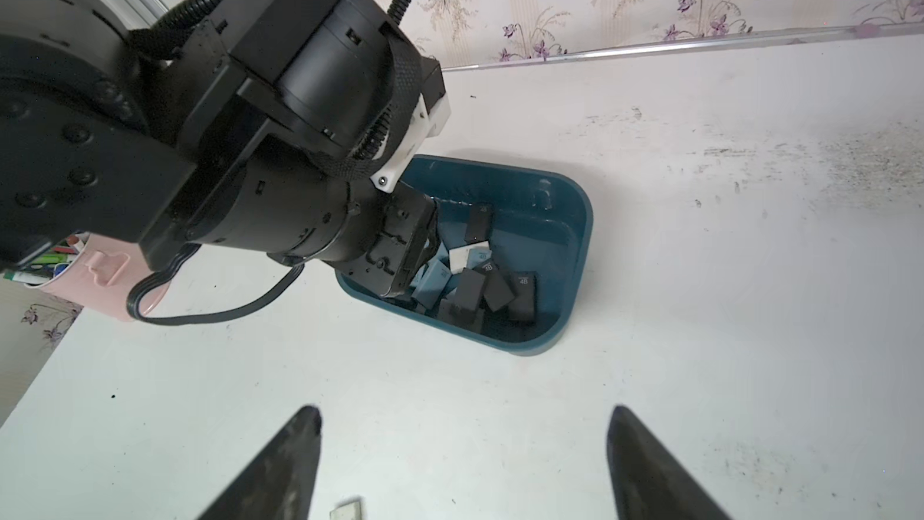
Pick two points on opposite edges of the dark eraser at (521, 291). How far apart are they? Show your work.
Actual size ≈ 4.5 cm
Edge pixels: (521, 321), (522, 272)
Size in the image = √((522 − 521)² + (321 − 272)²) = 49 px
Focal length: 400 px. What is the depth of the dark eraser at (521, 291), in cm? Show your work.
Distance from the camera = focal length × actual size ÷ size in the image = 400 × 4.5 ÷ 49 = 36.7 cm
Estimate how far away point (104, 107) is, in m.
0.117
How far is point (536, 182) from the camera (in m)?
0.400
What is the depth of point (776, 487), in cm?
27.6
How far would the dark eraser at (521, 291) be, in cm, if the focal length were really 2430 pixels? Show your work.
Distance from the camera = focal length × actual size ÷ size in the image = 2430 × 4.5 ÷ 49 = 223.2 cm
